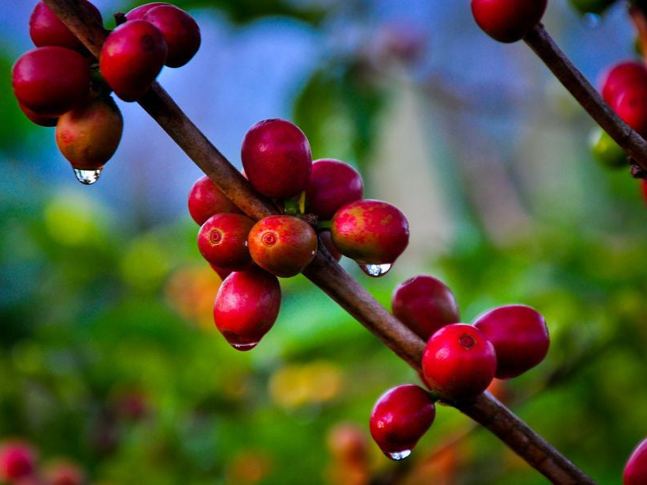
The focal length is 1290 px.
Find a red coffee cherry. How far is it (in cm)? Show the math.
Location: (247, 307)
Endpoints: (233, 346), (262, 269)
Apparent size = sqrt((262 - 233)^2 + (346 - 269)^2) = 82 px
True size ≈ 1.5 cm
Distance = focal length * true size / apparent size = 1290 * 1.5 / 82 = 23.6 cm
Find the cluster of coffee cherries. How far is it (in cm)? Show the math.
Location: (287, 229)
Endpoints: (214, 304), (357, 173)
Apparent size = sqrt((357 - 214)^2 + (304 - 173)^2) = 194 px
True size ≈ 3.6 cm
Distance = focal length * true size / apparent size = 1290 * 3.6 / 194 = 23.9 cm
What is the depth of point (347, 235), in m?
0.240
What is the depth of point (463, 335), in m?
0.235
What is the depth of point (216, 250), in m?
0.233
